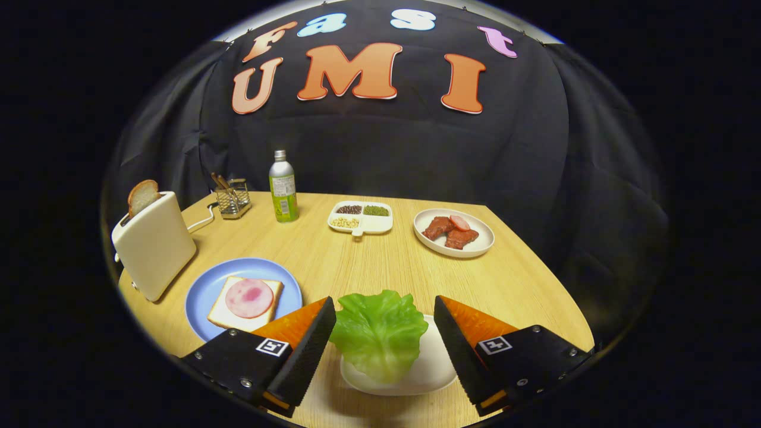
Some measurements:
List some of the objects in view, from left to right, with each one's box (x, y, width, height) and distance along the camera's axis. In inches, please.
- metal wire basket: [215, 178, 36, 41], 16.9 in
- pink ham slice: [225, 279, 48, 40], 8.1 in
- green bottle: [269, 150, 29, 72], 15.6 in
- white divided plate: [327, 201, 66, 36], 18.5 in
- white divided plate: [413, 209, 82, 49], 17.6 in
- brown meat piece: [422, 216, 33, 24], 18.1 in
- brown meat piece: [445, 229, 34, 21], 16.9 in

